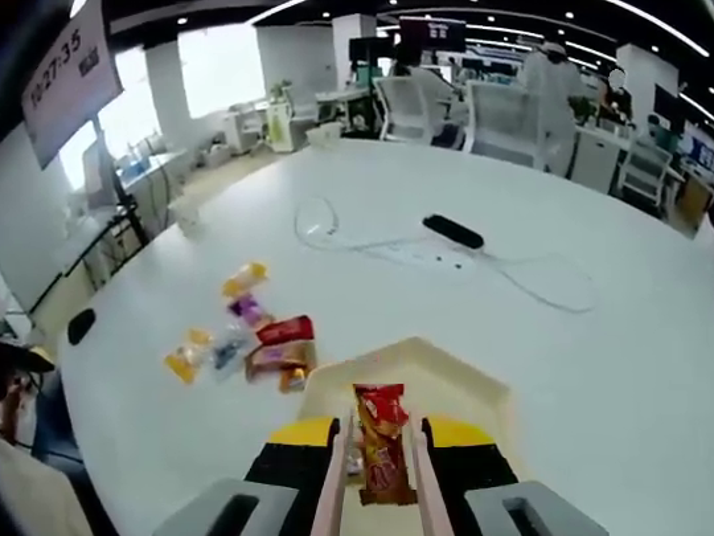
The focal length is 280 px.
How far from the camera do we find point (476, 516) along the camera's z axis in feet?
0.128

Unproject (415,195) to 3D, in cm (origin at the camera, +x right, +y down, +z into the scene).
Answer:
(12.8, -16.3, 60.0)

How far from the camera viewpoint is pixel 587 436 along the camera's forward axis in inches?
7.13

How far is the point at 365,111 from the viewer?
3642 mm

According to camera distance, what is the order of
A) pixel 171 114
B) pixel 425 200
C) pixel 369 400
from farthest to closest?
pixel 171 114
pixel 425 200
pixel 369 400

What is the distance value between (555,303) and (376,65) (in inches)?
157.43

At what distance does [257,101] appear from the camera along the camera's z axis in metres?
3.915

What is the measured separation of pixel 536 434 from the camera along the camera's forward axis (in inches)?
7.96

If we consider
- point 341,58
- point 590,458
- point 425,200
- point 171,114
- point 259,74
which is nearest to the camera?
point 590,458

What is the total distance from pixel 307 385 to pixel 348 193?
1.557ft

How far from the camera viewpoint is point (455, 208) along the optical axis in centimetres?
54.3

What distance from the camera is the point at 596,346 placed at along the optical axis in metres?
0.260

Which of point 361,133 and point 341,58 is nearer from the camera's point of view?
point 361,133

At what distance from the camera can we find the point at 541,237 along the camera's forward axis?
450 millimetres

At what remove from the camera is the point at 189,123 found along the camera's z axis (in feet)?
11.561

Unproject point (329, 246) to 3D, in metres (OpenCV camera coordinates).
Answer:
(-0.046, -0.036, 0.479)

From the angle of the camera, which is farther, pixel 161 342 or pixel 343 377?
pixel 161 342

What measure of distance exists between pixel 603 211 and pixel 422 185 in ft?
1.683

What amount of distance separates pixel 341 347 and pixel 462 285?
0.190 m

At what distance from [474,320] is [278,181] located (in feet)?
2.127

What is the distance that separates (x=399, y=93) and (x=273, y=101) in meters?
2.615

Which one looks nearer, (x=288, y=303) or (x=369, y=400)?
(x=369, y=400)

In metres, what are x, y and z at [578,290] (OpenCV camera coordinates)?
(0.345, 0.029, 0.339)
